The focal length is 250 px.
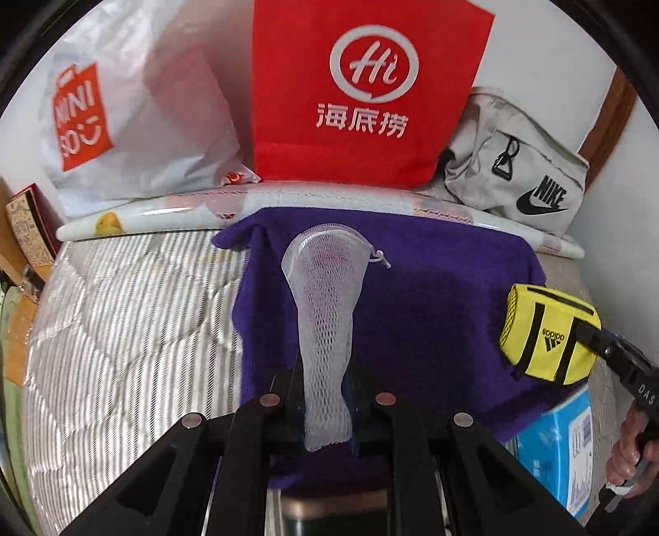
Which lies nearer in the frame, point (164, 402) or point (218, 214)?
point (164, 402)

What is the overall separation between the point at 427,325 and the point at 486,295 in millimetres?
95

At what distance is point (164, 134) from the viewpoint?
157 millimetres

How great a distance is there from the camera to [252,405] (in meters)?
0.075

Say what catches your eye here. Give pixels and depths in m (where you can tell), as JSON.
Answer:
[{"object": "purple cloth", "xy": [433, 297], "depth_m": 0.226}, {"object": "white mesh drawstring pouch", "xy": [325, 297]}, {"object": "grey Nike waist bag", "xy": [515, 173], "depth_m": 0.247}, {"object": "red Haidilao paper bag", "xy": [363, 91], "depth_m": 0.190}, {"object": "white Miniso plastic bag", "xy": [136, 120]}, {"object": "striped quilt", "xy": [124, 322], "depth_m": 0.172}]

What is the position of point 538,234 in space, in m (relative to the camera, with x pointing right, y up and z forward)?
(0.332, 0.080, 0.284)

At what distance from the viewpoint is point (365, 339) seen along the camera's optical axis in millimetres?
195

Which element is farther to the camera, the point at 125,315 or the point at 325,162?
the point at 325,162

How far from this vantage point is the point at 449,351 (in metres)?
0.199

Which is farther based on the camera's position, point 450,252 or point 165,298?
point 450,252

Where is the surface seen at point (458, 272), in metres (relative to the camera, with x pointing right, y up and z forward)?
(0.143, 0.015, 0.247)

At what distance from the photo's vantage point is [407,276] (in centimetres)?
23.2

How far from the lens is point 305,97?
195 mm

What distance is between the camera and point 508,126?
0.713ft

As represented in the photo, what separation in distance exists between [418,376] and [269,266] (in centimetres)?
14.7

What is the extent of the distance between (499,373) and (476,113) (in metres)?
0.311

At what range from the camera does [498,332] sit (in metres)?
0.217

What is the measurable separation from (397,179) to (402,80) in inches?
5.12
